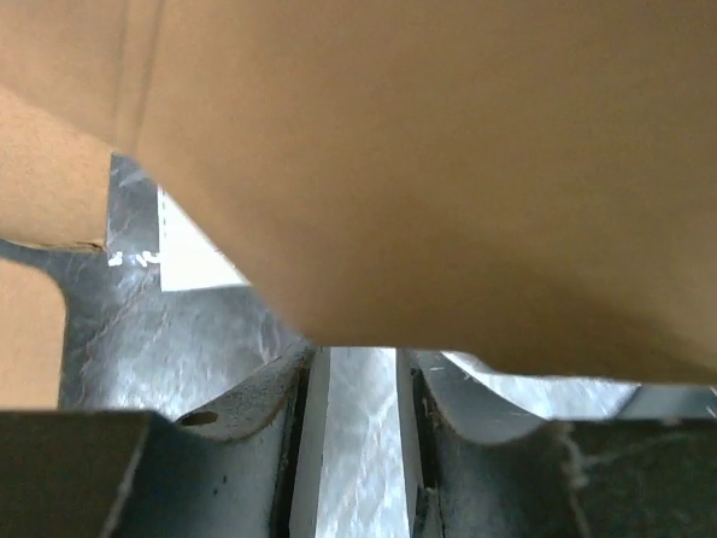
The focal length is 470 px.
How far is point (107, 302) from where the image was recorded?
0.154 m

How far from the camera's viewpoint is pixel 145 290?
0.513 feet

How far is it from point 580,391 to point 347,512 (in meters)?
0.102

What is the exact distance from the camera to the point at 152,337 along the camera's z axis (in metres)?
0.156

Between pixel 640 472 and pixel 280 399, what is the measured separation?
64 mm

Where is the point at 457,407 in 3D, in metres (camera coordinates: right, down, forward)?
(0.017, 0.024, 0.081)

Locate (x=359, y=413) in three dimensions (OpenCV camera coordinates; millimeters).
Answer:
(0, 51, 168)

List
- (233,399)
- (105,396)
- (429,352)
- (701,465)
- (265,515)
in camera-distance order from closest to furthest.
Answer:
(701,465), (265,515), (233,399), (429,352), (105,396)

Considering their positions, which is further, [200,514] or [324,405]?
[324,405]

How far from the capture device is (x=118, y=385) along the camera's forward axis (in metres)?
0.153

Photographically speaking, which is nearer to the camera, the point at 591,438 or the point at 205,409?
the point at 591,438

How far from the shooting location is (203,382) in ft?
0.518

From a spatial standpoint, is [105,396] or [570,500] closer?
[570,500]

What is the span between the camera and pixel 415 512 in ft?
0.317

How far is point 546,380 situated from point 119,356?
6.11 inches

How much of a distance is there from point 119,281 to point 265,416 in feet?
0.337

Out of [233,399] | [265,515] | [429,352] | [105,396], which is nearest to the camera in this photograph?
[265,515]

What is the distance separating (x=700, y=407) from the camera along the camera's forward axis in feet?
0.644

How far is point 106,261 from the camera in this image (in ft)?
0.507

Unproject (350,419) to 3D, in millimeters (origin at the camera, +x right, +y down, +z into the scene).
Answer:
(-3, 53, 167)

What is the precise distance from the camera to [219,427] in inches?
2.70

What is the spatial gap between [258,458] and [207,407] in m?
0.033

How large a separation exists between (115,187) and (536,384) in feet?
0.553
